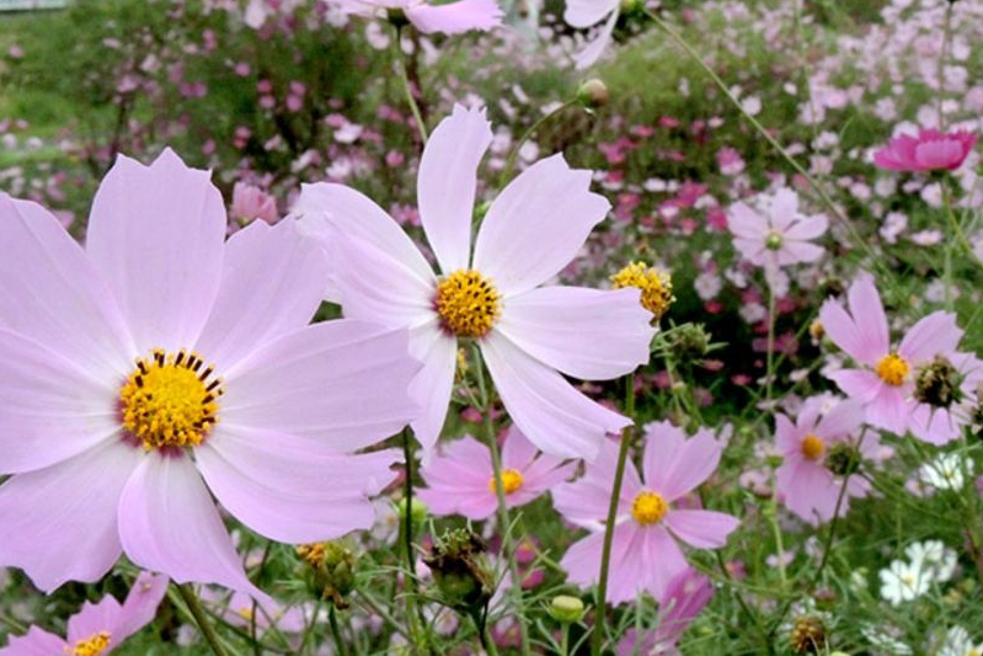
> The pale pink petal located at <32, 284> and the yellow flower center located at <170, 400>: distance in inches? Roughly is fine.
1 inch
